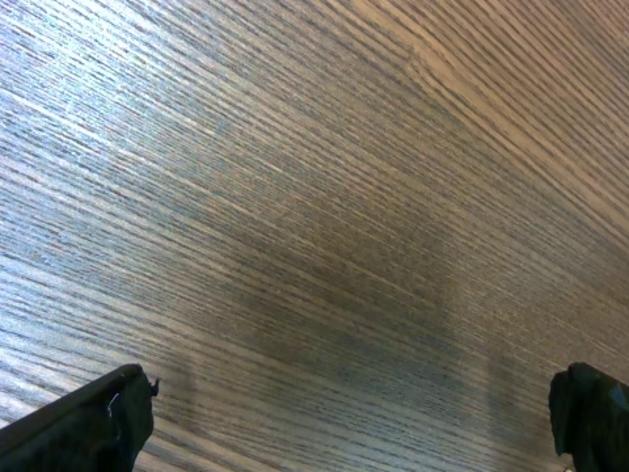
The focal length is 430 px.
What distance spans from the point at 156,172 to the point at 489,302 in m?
0.11

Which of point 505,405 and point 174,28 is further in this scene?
point 505,405

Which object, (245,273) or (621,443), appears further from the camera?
(245,273)

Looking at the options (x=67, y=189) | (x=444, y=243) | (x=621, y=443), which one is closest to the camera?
(x=621, y=443)

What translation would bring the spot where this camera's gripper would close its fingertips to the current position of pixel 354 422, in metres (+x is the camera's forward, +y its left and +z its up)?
(0.040, -0.004, -0.026)

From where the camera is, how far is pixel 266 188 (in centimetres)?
12.2

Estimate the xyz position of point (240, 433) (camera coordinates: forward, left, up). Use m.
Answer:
(0.128, 0.022, -0.058)

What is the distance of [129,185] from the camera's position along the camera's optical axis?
4.54 inches

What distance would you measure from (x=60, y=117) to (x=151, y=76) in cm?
2.4

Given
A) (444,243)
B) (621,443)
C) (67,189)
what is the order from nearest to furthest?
(621,443) → (67,189) → (444,243)

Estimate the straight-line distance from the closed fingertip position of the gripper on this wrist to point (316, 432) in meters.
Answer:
0.05

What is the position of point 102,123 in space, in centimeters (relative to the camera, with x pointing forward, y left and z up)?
(11.3, 5.3, 2.8)

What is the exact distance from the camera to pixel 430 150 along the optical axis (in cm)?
12.9

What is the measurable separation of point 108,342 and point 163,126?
0.06m

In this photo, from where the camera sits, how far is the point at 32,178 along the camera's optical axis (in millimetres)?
111

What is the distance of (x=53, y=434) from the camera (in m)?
0.07

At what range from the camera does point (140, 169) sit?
11.5 centimetres

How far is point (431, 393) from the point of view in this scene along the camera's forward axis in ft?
0.46

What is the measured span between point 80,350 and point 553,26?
173mm

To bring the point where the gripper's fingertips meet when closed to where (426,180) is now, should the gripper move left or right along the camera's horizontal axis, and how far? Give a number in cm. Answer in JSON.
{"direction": "right", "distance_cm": 2.6}

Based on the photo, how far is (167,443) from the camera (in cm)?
12.5

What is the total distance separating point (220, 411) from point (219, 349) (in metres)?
0.02

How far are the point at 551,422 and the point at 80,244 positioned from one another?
0.17 metres

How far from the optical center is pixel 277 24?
4.62 inches

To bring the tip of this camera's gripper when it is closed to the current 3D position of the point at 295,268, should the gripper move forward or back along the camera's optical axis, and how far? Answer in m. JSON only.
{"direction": "forward", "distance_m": 0.031}

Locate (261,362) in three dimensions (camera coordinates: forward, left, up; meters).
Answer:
(0.127, 0.015, -0.037)
